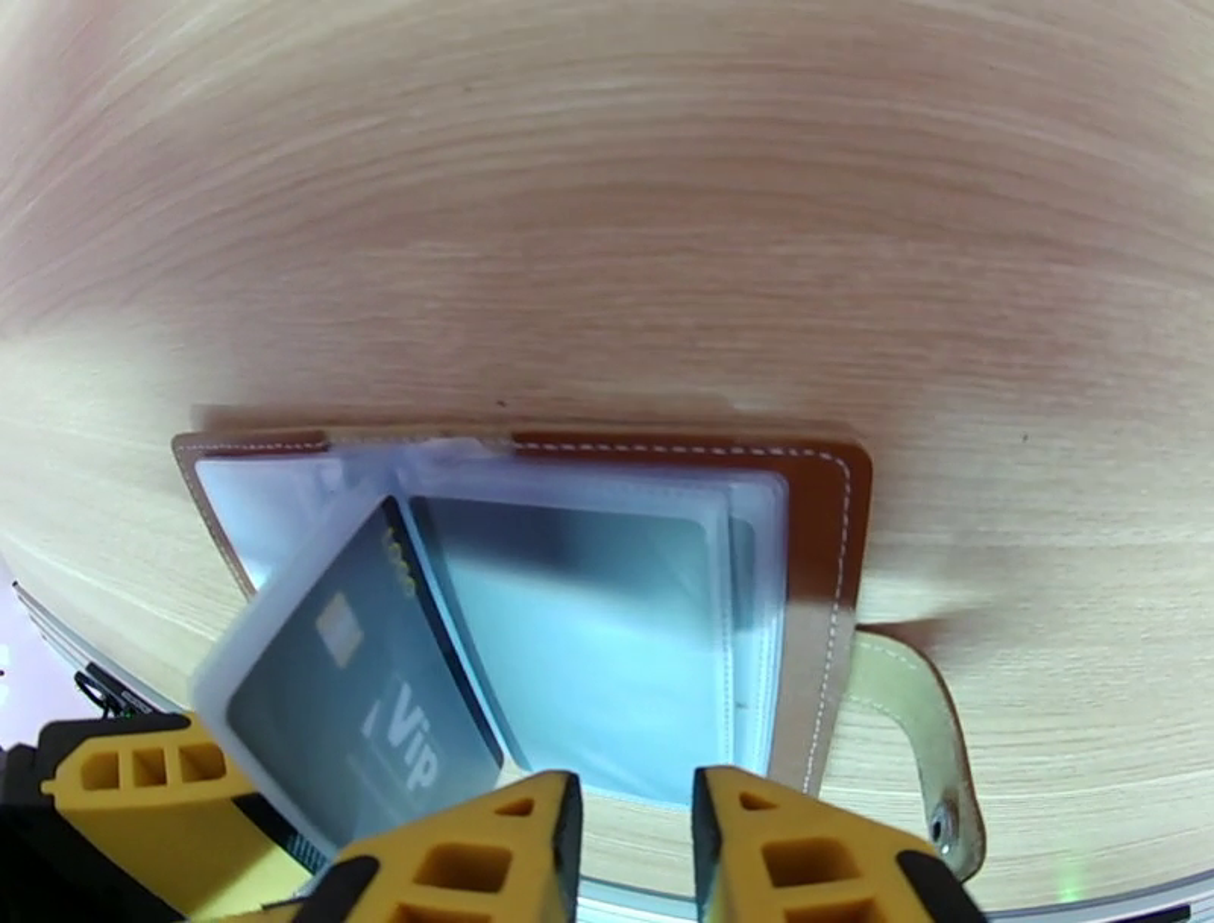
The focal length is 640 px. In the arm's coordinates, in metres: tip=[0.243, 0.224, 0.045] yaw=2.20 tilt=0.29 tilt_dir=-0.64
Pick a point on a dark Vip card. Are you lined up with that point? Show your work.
Dark Vip card: at (364, 685)
Where the gripper would land: (684, 653)
Gap right in the picture ≈ -0.054 m
Gap up in the picture ≈ 0.000 m
Picture right, in the arm's axes = (cos(yaw), sin(yaw)) = (cos(2.20), sin(2.20)) = (-0.589, 0.808)
Picture up, in the arm's axes = (-sin(yaw), cos(yaw)) = (-0.808, -0.589)
Move = gap right * picture right + gap up * picture up = -0.054 * (-0.589, 0.808) + 0.000 * (-0.808, -0.589) = (0.032, -0.044) m
New position = tip + move = (0.243, 0.224) + (0.032, -0.044) = (0.275, 0.180) m
Distance to move = sqrt(0.032^2 + (-0.044)^2) = 0.054 m
Lined up (within 0.02 m)? 0.054 >= 0.02, so no
